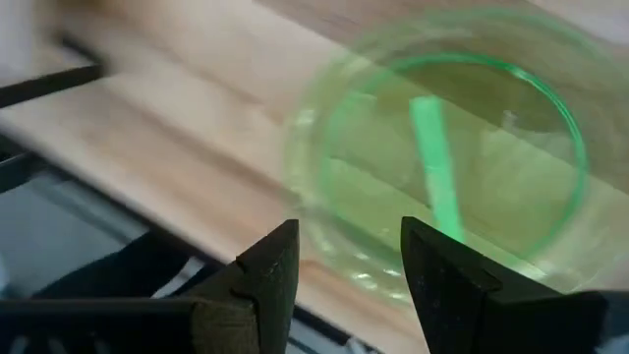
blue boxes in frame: N
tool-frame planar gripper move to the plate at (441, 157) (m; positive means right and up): [0.049, 0.010]
